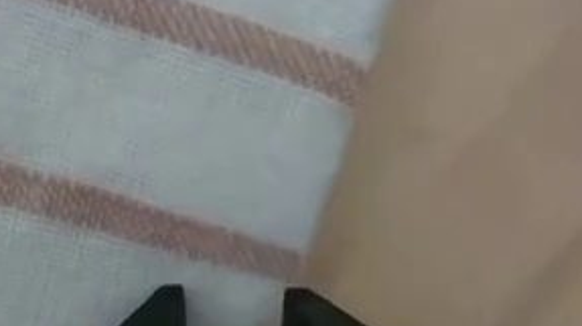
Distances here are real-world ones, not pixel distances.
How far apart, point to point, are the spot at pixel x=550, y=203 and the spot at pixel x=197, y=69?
~3.1 inches.

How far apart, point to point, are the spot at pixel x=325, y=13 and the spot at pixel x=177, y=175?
~1.6 inches.

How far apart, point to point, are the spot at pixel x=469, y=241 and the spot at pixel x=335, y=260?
~1.1 inches.

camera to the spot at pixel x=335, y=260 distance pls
~4.8 inches.

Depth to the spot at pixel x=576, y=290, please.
~5.8 inches.

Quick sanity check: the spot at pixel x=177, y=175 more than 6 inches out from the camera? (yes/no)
No.

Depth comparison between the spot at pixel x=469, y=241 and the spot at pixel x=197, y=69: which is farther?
The spot at pixel x=469, y=241.

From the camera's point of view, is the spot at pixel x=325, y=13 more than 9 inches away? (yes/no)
No.

